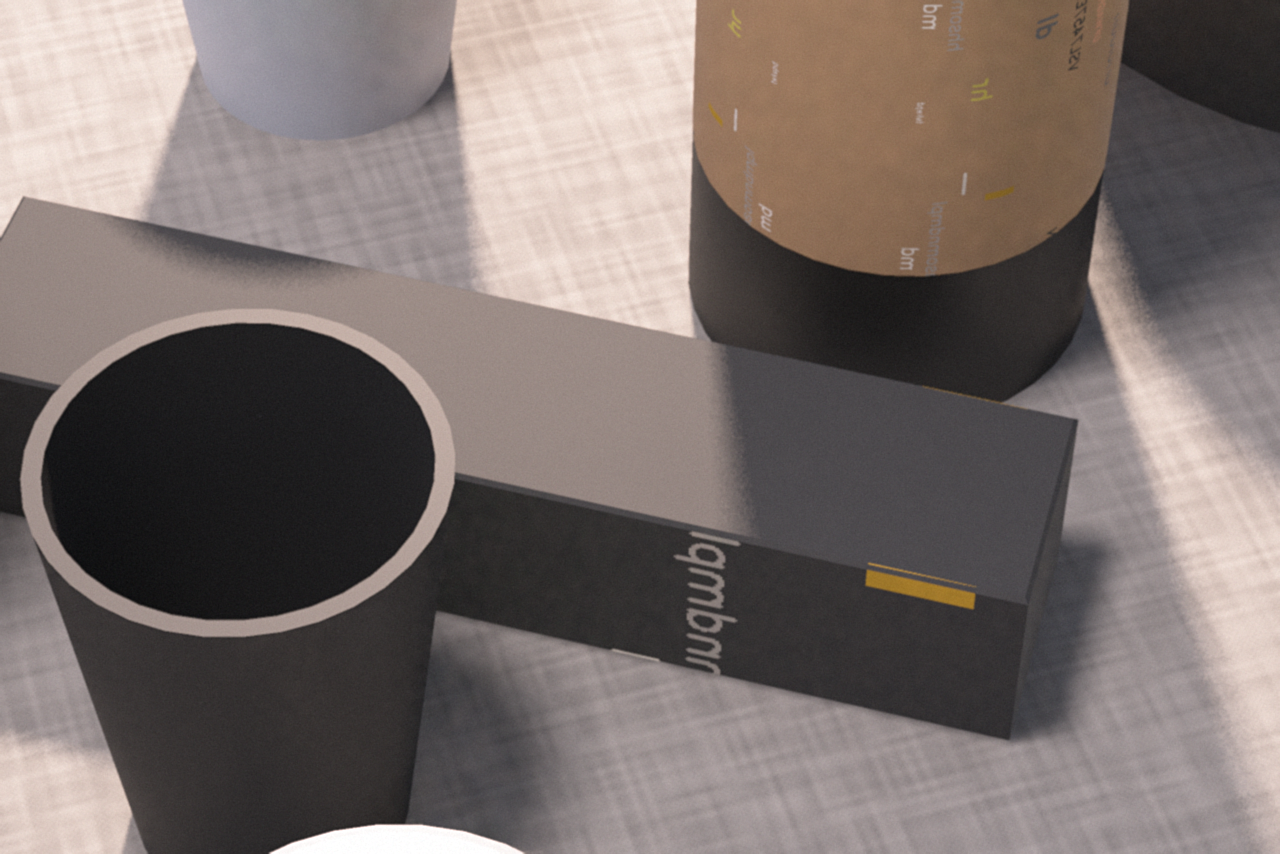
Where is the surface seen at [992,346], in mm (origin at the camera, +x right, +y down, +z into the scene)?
(64, -15, 698)

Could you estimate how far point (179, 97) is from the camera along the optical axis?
0.76 meters

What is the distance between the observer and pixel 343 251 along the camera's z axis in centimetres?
73.6

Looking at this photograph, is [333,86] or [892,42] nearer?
[892,42]

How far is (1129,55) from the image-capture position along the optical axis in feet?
2.52

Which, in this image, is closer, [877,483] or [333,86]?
[877,483]

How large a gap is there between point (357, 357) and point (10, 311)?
95mm

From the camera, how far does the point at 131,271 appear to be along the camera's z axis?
678mm

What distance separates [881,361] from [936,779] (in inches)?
3.25

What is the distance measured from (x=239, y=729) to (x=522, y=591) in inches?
3.61

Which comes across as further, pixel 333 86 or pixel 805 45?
pixel 333 86

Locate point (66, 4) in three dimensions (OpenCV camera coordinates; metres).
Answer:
(-0.117, -0.086, 0.781)

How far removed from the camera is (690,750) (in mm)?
659

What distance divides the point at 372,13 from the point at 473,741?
0.15 meters

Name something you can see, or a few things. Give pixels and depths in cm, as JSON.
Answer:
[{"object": "box", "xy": [634, 471], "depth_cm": 64.9}]

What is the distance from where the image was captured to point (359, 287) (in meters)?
0.68

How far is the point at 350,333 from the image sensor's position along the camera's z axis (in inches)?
23.77

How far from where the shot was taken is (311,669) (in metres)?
0.58
